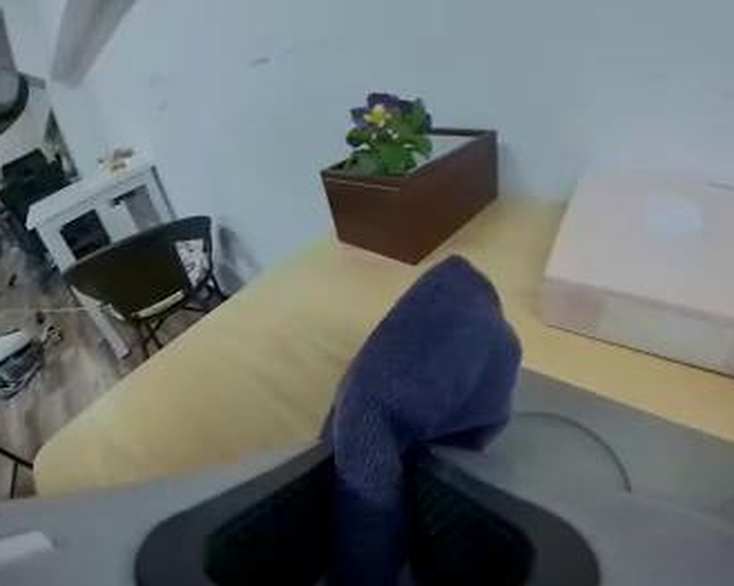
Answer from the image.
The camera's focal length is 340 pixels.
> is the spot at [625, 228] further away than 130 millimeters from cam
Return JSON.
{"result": true}
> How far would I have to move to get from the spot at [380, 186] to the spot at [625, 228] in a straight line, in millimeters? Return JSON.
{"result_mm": 222}
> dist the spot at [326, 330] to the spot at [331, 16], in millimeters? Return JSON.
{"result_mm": 494}
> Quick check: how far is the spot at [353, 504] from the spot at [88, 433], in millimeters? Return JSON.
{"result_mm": 303}
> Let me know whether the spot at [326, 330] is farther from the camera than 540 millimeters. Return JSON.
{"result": false}
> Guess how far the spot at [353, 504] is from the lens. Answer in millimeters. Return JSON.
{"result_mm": 90}
